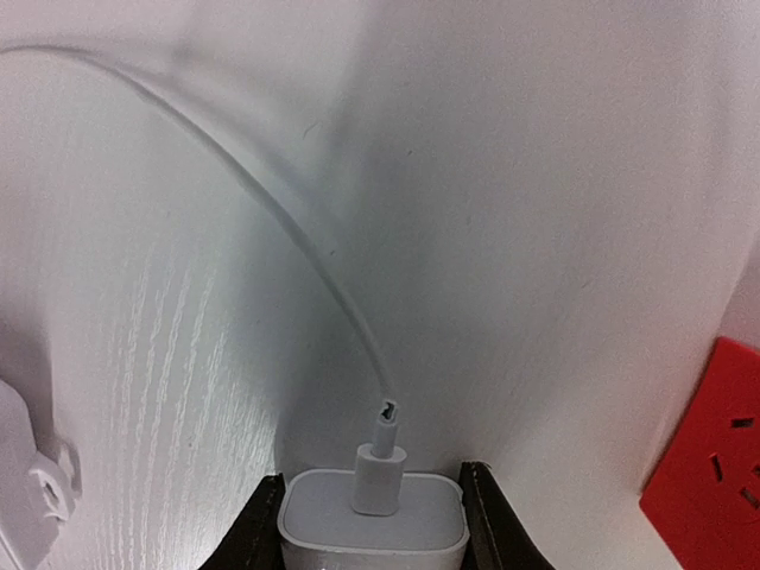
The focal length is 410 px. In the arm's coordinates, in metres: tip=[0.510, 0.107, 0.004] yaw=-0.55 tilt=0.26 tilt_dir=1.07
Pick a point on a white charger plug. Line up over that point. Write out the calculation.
White charger plug: pixel (371, 529)
Going straight down, the gripper lands at: (369, 493)
Offset right in the picture ≈ 0.000 m
Offset up in the picture ≈ 0.005 m (as if seen from straight overhead; perspective puts the point's pixel below the landing spot)
Picture right, in the arm's axes = (cos(yaw), sin(yaw)) = (cos(-0.55), sin(-0.55)) = (0.853, -0.523)
Picture up, in the arm's axes = (-sin(yaw), cos(yaw)) = (0.523, 0.853)
Move = offset right × picture right + offset up × picture up = 0.000 × (0.853, -0.523) + 0.005 × (0.523, 0.853) = (0.003, 0.004) m
New position = tip + move = (0.510, 0.107) + (0.003, 0.004) = (0.513, 0.111) m
Distance to move = √(0.003² + 0.004²) = 0.005 m
Already lined up (within 0.02 m)? 0.005 < 0.02, so yes
